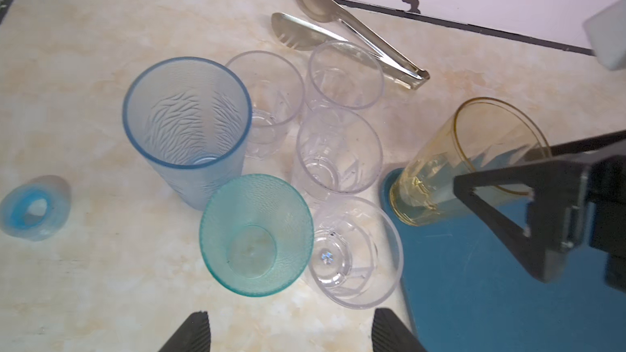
Pushing it away from the image centre, which direction does the frosted tumbler near (185, 108) go: right or left?
Answer: left
On which side of the frosted tumbler near (185, 108), left or right as the camera sees it, should a brace go so it doesn't tip when the gripper pushes it sideways?
Answer: left
Want the dark teal tray near (554, 351) farther from the image centre? Push it from which side, right or left?
Answer: left
